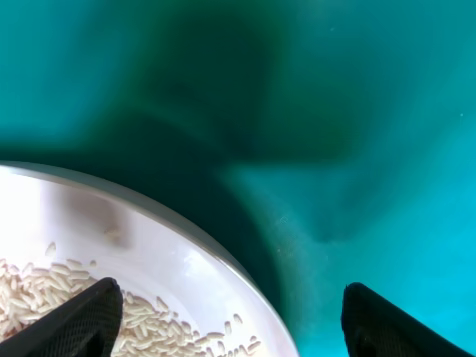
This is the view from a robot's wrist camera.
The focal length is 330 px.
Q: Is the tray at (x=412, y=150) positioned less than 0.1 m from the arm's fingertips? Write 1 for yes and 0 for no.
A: 1
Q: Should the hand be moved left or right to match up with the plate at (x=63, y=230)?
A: left
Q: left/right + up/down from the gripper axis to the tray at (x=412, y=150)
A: right: 0.055 m / up: 0.038 m
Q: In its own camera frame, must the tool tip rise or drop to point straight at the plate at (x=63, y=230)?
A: up
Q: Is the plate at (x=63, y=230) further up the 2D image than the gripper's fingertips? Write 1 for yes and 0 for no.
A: 1
